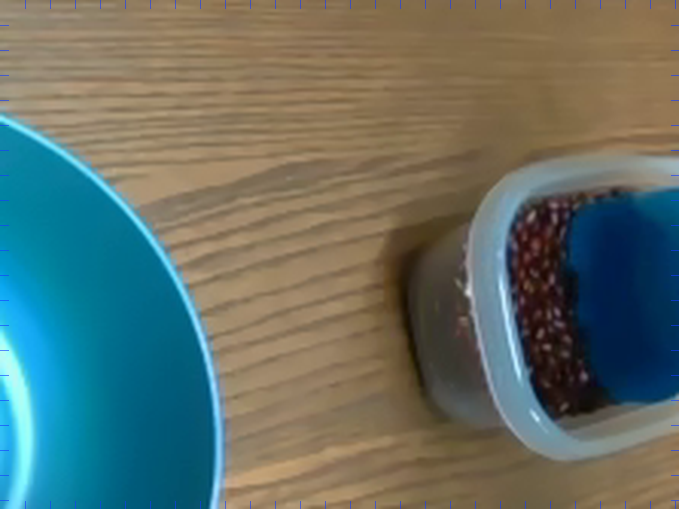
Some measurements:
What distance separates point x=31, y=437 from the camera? 30.3cm.
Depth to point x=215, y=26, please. 40.6cm.
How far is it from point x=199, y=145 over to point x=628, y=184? 18.8cm.
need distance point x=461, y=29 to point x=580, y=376 17.9cm.
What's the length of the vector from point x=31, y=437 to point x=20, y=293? 4.7cm.
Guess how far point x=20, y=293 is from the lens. 29.2cm.
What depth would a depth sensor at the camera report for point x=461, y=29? 49.0cm.
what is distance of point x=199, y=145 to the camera 39.2cm.
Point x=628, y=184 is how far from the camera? 44.3cm.
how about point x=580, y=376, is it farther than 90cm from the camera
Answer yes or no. No.
